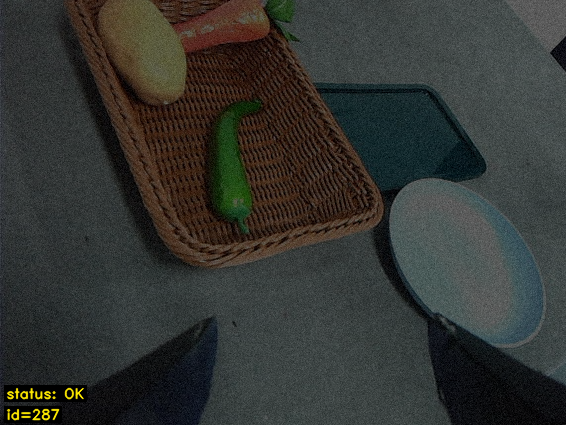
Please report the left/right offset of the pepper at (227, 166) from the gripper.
7.8 cm to the left

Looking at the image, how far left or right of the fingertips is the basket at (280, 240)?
3.1 cm to the left

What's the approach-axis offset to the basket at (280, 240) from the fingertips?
around 18.1 cm

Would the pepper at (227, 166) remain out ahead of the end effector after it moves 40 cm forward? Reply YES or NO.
NO

